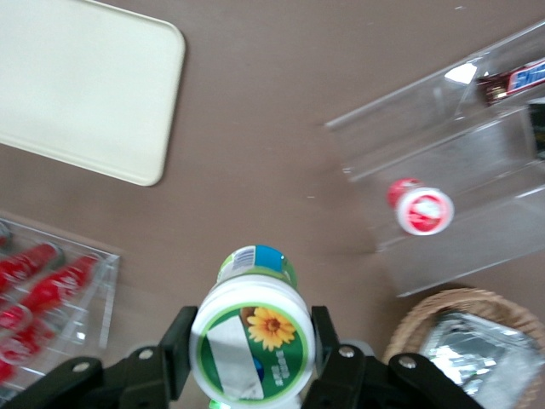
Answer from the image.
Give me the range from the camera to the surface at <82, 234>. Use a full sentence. The range from the camera to the surface at <82, 234> is 62.2 cm.
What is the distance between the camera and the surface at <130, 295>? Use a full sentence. Along the camera's viewing axis, the surface at <130, 295> is 64.7 cm out.
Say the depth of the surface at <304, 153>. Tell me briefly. The depth of the surface at <304, 153> is 54.2 cm.
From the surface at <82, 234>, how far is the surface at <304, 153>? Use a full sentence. The surface at <82, 234> and the surface at <304, 153> are 44.7 cm apart.
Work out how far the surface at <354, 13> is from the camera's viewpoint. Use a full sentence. The estimated depth of the surface at <354, 13> from the camera is 48.0 cm.
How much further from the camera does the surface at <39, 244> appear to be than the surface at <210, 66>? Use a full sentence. Relative to the camera, the surface at <39, 244> is deeper than the surface at <210, 66> by 11.3 cm.
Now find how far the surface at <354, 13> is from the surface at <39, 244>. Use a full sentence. Going straight from the surface at <39, 244> to the surface at <354, 13> covers 69.7 cm.
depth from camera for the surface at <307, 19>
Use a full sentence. The range from the camera to the surface at <307, 19> is 48.9 cm.
